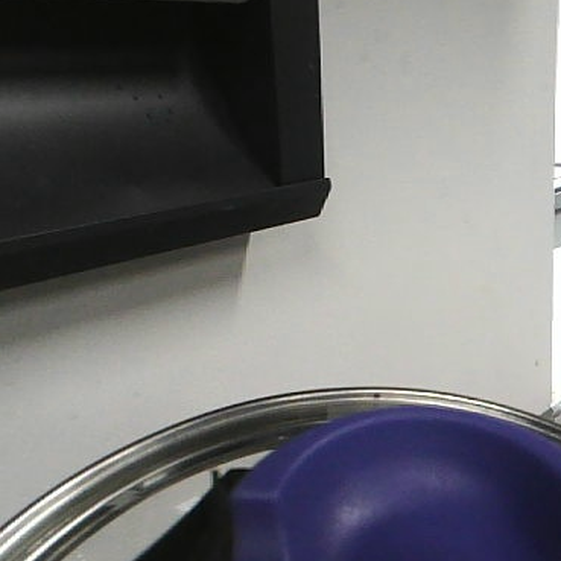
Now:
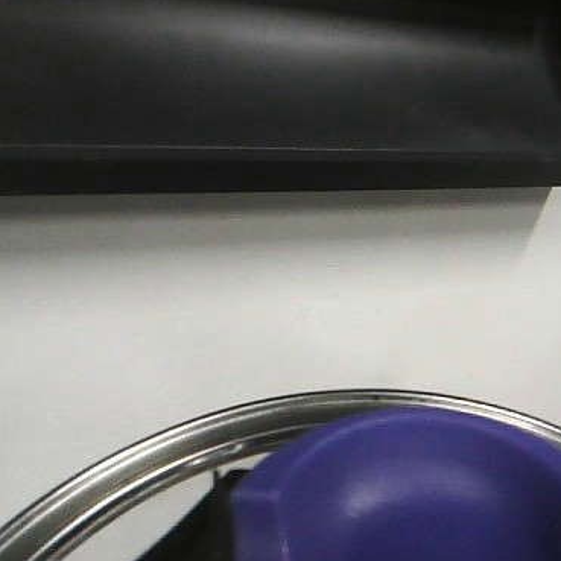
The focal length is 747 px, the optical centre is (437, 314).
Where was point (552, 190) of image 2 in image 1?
[250, 235]
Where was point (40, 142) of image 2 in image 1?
out of view
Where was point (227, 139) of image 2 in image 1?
out of view
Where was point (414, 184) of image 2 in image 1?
[68, 268]
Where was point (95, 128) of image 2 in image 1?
out of view
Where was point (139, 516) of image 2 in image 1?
on the gripper
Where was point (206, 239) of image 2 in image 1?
out of view
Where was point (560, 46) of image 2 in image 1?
[213, 80]
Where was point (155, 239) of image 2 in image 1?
out of view
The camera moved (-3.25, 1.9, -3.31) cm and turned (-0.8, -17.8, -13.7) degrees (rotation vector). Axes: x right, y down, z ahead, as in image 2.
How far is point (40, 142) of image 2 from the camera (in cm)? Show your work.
In image 1: out of view, so can't triangulate
Depth ≈ 30.9 cm
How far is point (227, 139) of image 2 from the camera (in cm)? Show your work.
In image 1: out of view, so can't triangulate
Depth ≈ 34.6 cm
